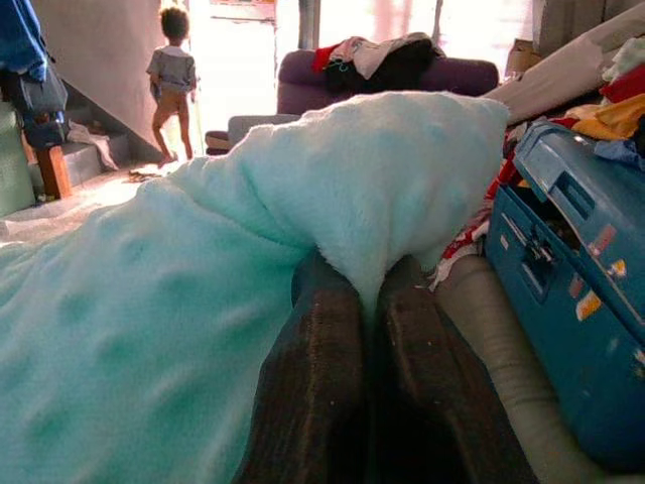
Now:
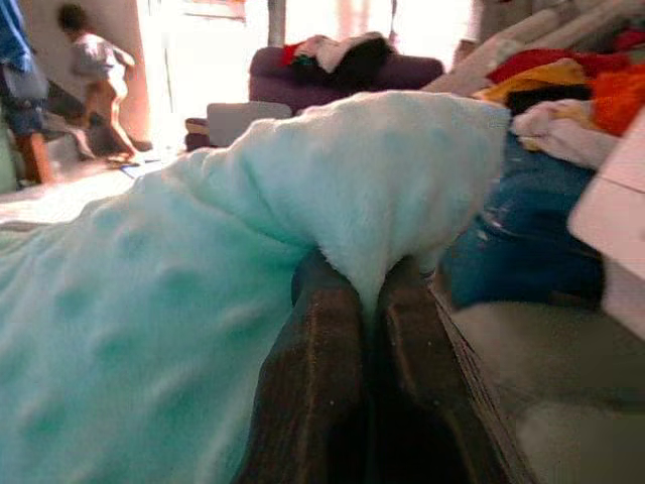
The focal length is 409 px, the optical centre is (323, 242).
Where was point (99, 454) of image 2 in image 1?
moved
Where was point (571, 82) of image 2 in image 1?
out of view
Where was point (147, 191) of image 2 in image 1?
moved
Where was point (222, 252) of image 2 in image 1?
moved
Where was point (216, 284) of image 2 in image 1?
moved
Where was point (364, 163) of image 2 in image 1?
moved
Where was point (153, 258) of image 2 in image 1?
moved
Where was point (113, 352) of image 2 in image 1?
moved
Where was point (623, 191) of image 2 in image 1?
out of view
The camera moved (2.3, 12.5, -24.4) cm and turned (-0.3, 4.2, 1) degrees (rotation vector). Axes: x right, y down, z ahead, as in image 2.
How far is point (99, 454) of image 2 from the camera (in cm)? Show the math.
In image 1: it moved, so can't triangulate
Estimated depth ~ 8.0 cm
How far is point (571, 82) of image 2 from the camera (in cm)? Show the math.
In image 1: out of view, so can't triangulate
Estimated depth ~ 90.5 cm
